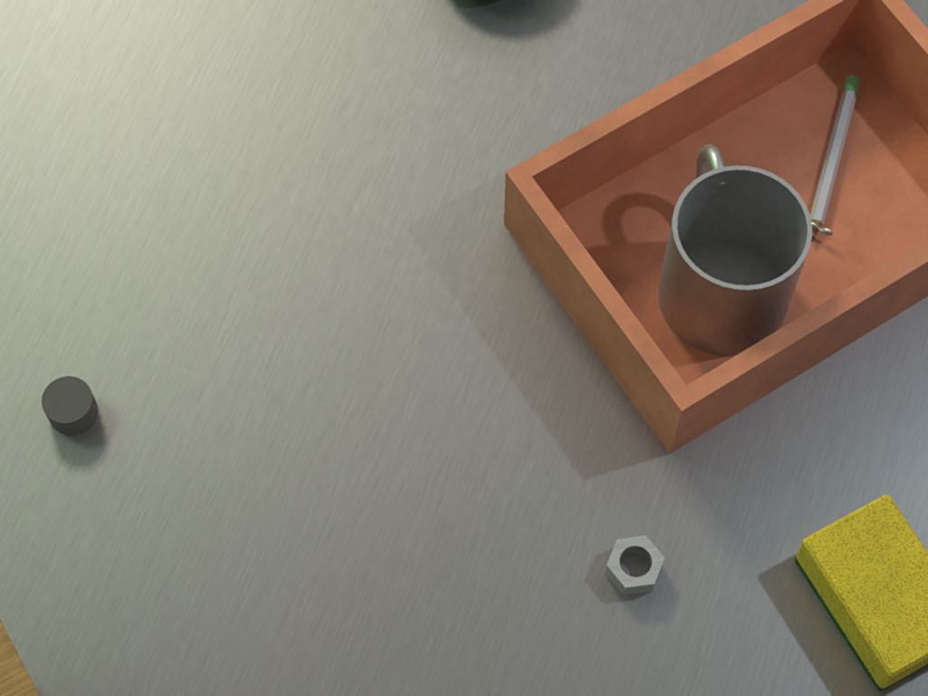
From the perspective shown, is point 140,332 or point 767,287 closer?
point 767,287

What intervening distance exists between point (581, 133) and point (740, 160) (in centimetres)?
13.7

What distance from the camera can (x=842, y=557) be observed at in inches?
47.39

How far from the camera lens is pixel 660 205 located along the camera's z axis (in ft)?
4.411

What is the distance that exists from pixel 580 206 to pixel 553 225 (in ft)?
0.301

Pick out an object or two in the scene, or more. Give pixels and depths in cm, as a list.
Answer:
- pencil (834, 152): 135.0 cm
- mug (734, 247): 132.6 cm

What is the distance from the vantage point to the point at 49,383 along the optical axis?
1.295m

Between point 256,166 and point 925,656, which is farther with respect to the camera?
point 256,166

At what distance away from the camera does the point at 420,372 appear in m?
1.297

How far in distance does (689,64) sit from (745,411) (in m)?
0.268

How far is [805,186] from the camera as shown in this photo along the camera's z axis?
1350mm

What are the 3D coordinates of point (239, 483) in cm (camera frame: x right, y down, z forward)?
(-14.6, 8.8, 126.6)

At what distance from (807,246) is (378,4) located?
38.7 cm

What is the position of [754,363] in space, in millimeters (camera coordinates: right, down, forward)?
(181, 10, 1218)

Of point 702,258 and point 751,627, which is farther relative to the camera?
point 702,258

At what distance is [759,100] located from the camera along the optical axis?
137.8cm

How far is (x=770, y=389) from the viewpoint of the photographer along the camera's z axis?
128.4cm

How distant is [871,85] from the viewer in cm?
138.3
